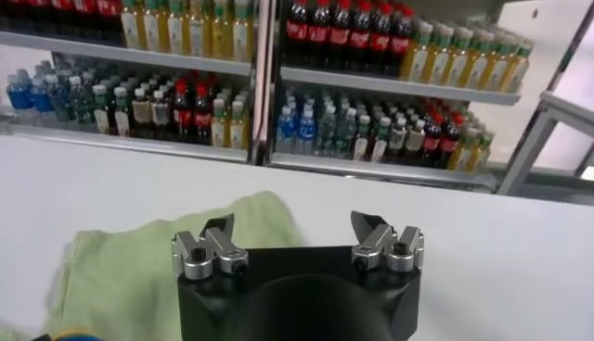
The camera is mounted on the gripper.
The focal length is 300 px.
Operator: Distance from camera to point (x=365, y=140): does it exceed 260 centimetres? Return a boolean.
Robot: false
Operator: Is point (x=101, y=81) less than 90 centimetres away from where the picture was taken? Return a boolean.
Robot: false
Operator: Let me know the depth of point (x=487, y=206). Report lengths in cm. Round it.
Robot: 32 centimetres
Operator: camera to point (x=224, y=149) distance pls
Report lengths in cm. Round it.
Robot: 110 centimetres
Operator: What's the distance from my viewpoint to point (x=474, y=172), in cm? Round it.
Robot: 121 centimetres
